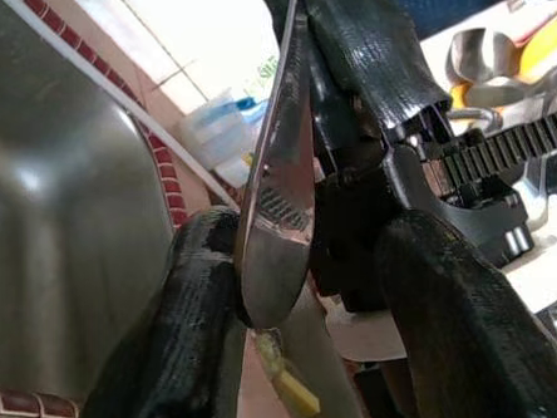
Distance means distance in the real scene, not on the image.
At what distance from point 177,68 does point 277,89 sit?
53.2 centimetres

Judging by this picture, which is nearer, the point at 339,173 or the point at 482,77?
the point at 339,173

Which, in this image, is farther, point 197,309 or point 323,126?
point 323,126

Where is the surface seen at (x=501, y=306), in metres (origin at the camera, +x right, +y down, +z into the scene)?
(0.029, 0.013, 0.065)

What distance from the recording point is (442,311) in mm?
69

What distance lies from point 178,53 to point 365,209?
0.517 metres

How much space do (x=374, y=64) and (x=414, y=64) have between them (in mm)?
11

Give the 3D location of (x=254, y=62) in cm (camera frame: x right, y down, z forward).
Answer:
(-3.0, -18.4, 62.9)

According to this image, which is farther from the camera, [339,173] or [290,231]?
[339,173]

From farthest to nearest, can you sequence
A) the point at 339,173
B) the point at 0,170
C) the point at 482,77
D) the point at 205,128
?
the point at 482,77 > the point at 205,128 > the point at 0,170 > the point at 339,173

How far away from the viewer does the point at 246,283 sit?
0.078 meters

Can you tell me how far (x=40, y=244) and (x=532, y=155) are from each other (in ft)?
1.511

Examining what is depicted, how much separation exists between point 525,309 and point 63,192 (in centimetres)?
50.0

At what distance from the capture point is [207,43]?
58.8 cm

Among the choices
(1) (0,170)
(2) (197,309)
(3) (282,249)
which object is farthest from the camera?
(1) (0,170)

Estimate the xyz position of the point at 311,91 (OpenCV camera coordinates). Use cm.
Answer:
(0.9, -3.1, 13.2)

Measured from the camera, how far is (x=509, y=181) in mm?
143

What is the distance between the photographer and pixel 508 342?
61mm

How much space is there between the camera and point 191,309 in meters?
0.067

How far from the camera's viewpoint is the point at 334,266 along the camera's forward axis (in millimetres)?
129

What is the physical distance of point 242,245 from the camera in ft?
0.262

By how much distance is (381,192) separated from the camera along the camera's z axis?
11.7 cm

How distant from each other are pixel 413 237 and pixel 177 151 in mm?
472
